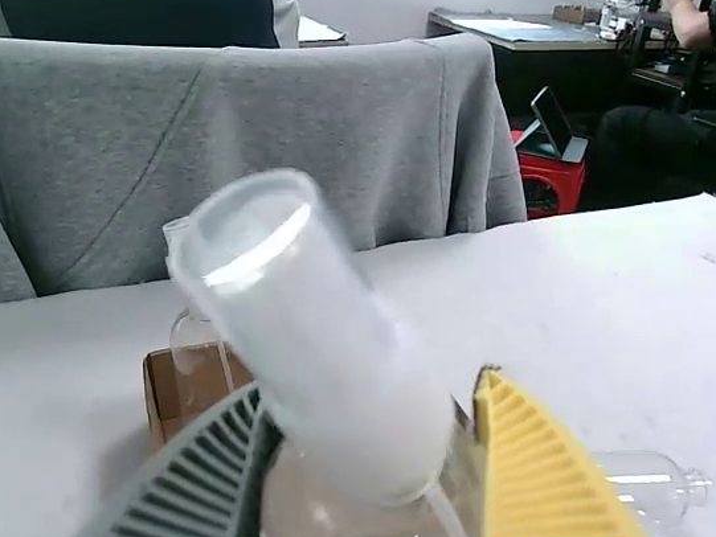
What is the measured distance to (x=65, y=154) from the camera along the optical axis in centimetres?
45.1

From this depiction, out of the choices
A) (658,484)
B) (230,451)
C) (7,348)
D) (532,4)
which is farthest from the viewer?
(532,4)

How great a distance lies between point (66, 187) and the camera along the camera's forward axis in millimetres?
466

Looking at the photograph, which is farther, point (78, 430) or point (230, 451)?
point (78, 430)

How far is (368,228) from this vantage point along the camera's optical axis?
0.571 meters

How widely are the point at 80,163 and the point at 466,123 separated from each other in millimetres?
342

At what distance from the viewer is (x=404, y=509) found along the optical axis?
0.099m

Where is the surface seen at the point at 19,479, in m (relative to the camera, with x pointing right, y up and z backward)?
(-0.194, -0.121, -0.345)

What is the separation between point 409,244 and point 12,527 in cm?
38.2

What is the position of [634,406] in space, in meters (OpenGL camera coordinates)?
(0.174, -0.087, -0.377)

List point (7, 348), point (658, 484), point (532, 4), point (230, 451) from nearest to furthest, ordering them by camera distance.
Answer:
1. point (230, 451)
2. point (658, 484)
3. point (7, 348)
4. point (532, 4)

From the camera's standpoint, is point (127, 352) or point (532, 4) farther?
point (532, 4)

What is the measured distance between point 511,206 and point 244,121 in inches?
11.91

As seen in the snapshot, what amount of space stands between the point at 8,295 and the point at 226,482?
49.6cm

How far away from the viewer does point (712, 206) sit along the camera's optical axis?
631 millimetres

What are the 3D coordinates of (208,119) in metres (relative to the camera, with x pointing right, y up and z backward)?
(-0.117, 0.117, -0.468)

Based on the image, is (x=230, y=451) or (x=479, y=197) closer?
(x=230, y=451)

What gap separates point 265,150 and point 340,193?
0.081 meters

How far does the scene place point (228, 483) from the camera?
9.0cm

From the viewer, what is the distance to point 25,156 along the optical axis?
0.445 meters

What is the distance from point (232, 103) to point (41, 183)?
157 millimetres

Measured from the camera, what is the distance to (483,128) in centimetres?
57.2

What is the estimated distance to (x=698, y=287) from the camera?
1.598ft
